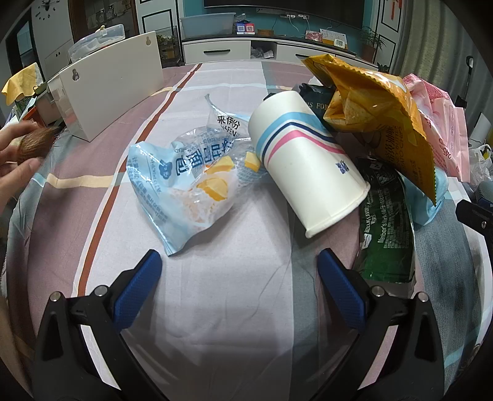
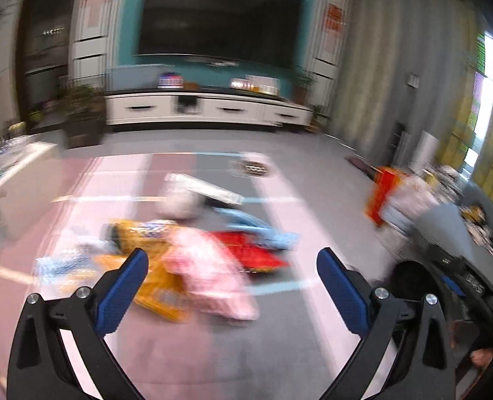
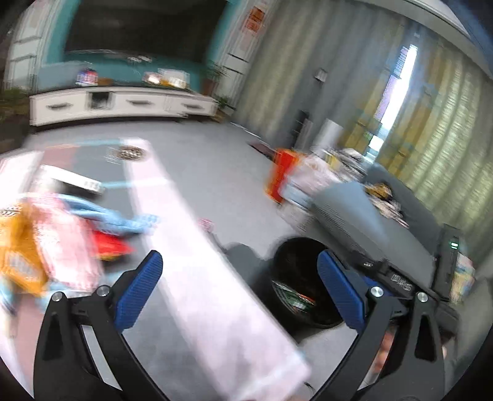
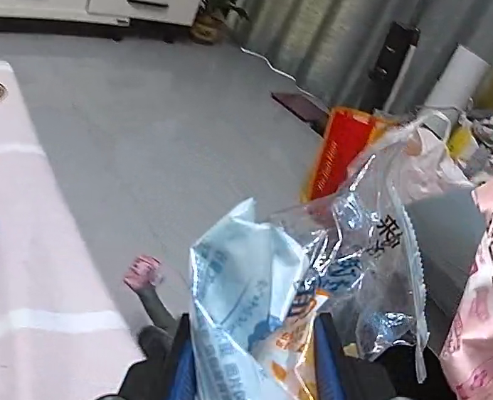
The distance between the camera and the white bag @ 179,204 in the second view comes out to 12.9 inches.
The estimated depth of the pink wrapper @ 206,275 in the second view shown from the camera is 8.0 inches.
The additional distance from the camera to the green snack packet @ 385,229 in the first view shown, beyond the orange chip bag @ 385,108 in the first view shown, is 1.2 inches.
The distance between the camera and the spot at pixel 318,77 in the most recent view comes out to 94.7 inches.
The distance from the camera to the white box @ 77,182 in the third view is 10.0 inches.
